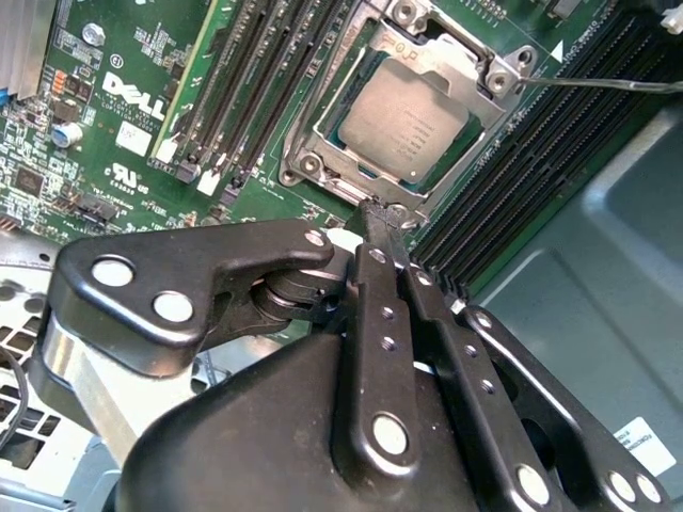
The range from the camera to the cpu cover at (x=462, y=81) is 15.6 centimeters.
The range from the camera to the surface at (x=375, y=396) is 6.8 centimeters.
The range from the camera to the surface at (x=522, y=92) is 17.3 centimeters.
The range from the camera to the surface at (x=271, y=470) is 5.6 centimeters.
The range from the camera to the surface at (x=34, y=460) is 19.4 centimeters.
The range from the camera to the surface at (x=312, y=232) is 11.8 centimeters.
